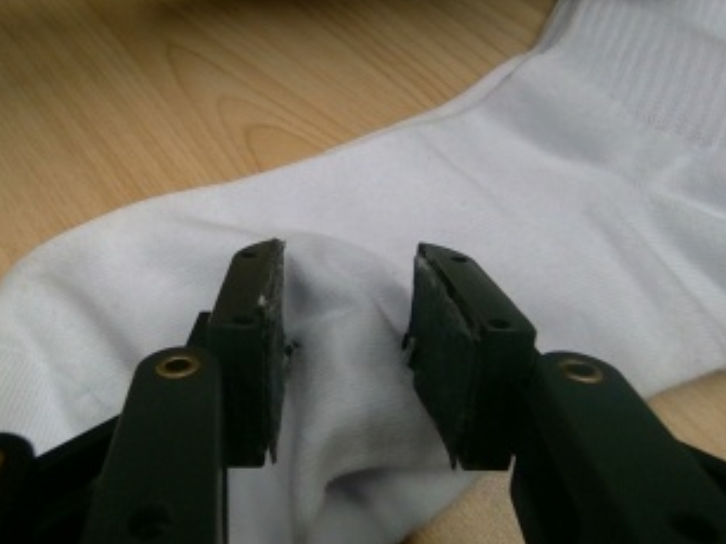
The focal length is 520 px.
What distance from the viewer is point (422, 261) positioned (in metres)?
0.095

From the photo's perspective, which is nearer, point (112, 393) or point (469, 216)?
point (112, 393)

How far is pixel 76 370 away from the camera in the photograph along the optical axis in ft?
0.286

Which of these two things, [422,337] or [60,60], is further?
[60,60]

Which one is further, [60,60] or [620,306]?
[60,60]

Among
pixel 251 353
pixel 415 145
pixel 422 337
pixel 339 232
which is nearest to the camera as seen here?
pixel 251 353

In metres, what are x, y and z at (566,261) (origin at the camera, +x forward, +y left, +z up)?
(0.116, -0.043, 0.002)

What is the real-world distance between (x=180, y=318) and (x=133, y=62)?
0.100 m

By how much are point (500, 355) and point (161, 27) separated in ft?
0.507

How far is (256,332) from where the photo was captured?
70 mm

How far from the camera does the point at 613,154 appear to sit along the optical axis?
142 millimetres

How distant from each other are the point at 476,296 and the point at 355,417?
29 millimetres

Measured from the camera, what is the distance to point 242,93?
0.149 meters

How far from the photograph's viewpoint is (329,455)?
0.281 feet

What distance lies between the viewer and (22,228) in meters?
0.119

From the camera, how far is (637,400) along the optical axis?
6.7 cm

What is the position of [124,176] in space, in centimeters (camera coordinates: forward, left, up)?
(13.0, 6.3, 2.5)

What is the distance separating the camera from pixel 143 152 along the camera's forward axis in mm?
134

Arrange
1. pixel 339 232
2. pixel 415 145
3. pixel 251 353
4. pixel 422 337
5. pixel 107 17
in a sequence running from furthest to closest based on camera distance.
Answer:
pixel 107 17 → pixel 415 145 → pixel 339 232 → pixel 422 337 → pixel 251 353

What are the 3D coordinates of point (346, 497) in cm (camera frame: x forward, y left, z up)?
(8.6, 0.3, -3.8)

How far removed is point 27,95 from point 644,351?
17.2cm

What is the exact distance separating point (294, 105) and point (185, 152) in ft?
0.115
